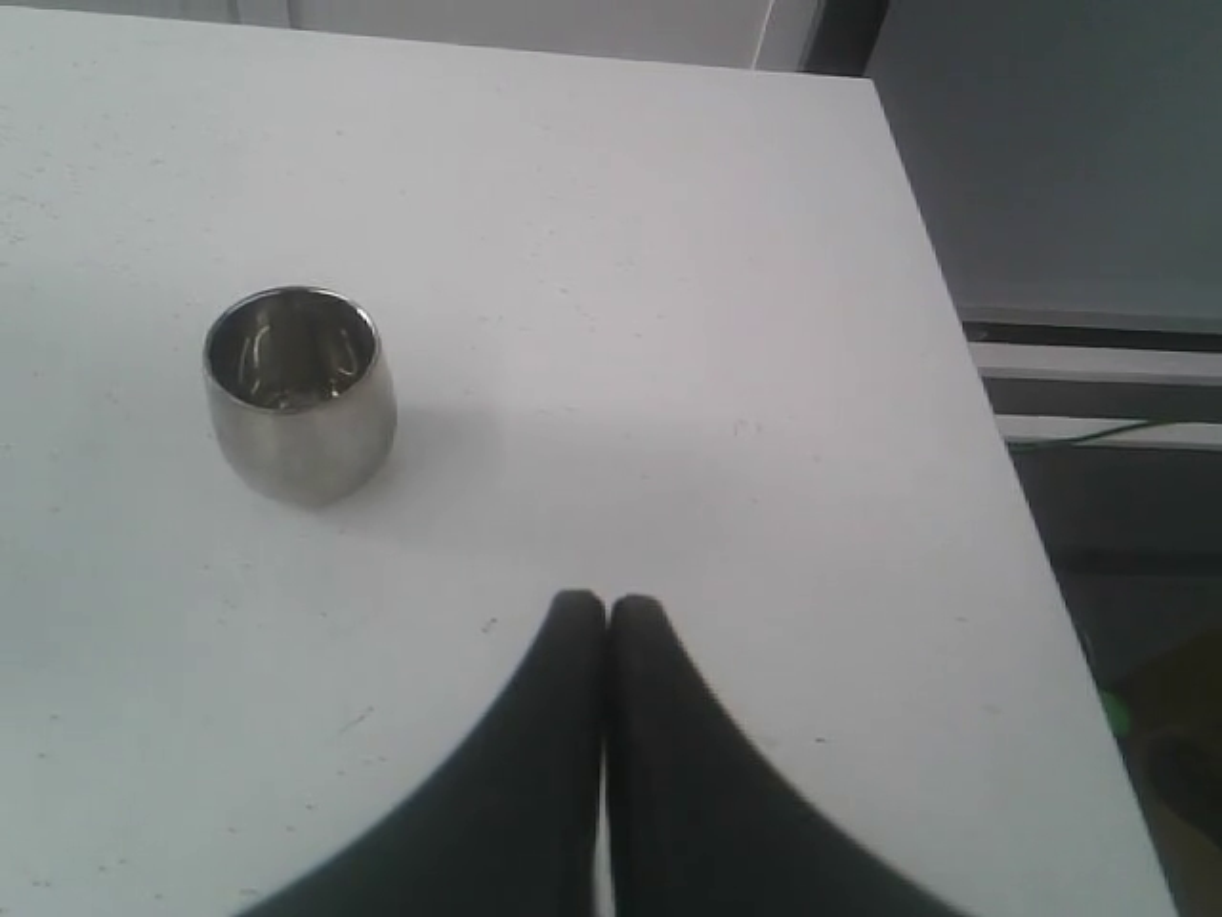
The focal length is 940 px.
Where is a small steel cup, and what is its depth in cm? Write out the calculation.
Position in the image: (294, 363)
Endpoints: (273, 288), (327, 502)
Span in pixels = √((327 - 273)² + (502 - 288)²) = 221 px
Actual span ≈ 9.2 cm
Distance from the camera = focal length × actual span / span in pixels = 940 × 9.2 / 221 = 39.1 cm
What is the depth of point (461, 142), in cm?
58.9
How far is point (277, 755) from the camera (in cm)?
35.5
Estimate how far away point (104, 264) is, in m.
0.496
